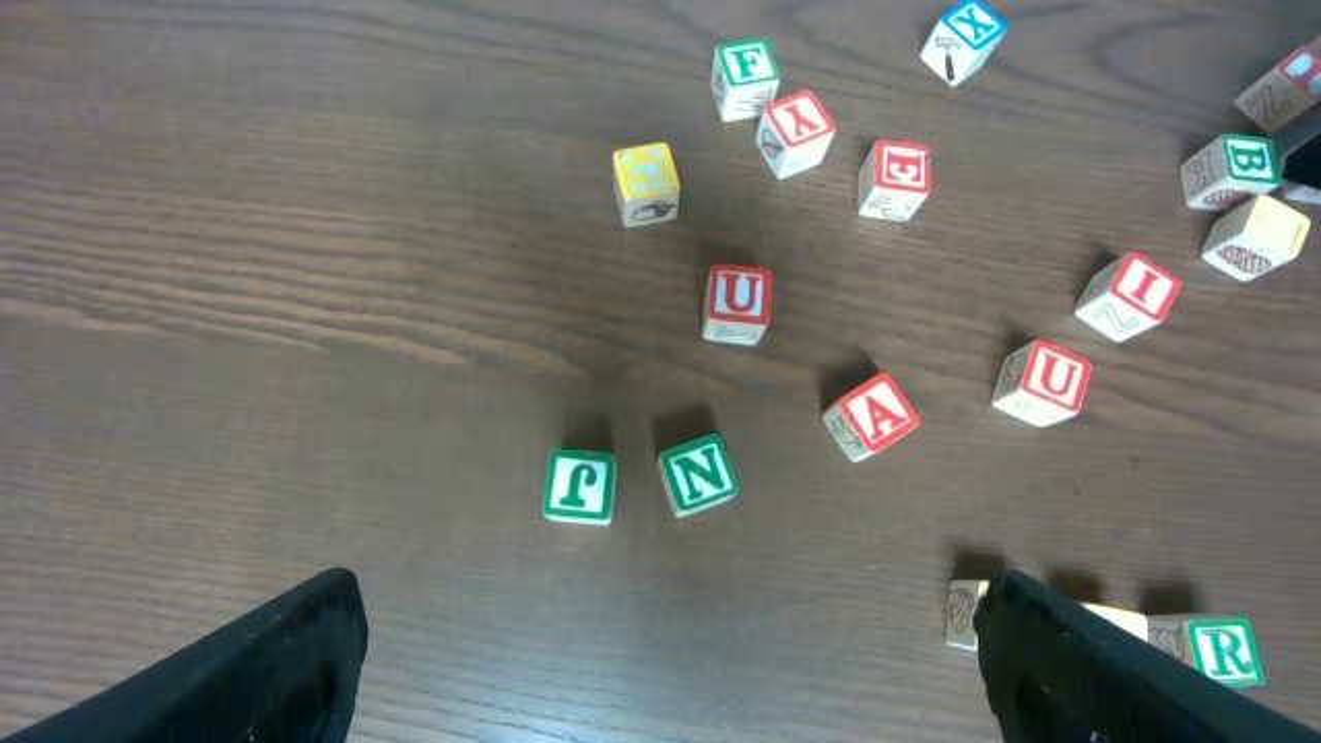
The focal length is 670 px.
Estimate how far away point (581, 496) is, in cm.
29.9
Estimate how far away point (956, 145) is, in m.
0.40
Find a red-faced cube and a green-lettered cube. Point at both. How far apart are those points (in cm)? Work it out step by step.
Red-faced cube: at (870, 420), depth ≈ 31.5 cm
Green-lettered cube: at (581, 473), depth ≈ 30.2 cm
Difference across the image ≈ 13.6 cm
Depth difference = 31.5 - 30.2 = 1.3 cm
Distance = √(difference across the image² + depth difference²) = √(13.6² + 1.3²) = 13.7 cm
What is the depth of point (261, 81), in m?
0.39
